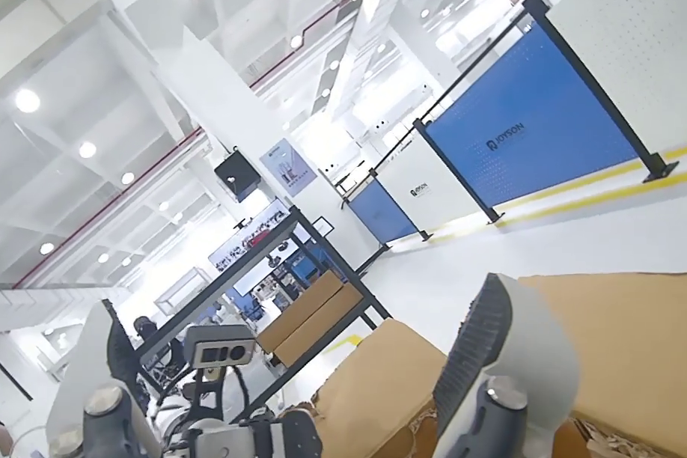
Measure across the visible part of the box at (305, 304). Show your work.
Real size ≈ 29.2 cm
Edges: (261, 347), (337, 275)
Size in pixels = √((337 - 261)² + (347 - 275)²) = 105 px
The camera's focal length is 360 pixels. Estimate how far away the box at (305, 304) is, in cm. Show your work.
Distance from the camera = focal length × real size / size in pixels = 360 × 29.2 / 105 = 100.1 cm
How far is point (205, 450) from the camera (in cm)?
32.6
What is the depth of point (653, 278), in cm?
25.4
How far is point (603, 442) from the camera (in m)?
0.238
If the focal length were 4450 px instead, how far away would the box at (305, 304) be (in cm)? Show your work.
Distance from the camera = focal length × real size / size in pixels = 4450 × 29.2 / 105 = 1237.5 cm
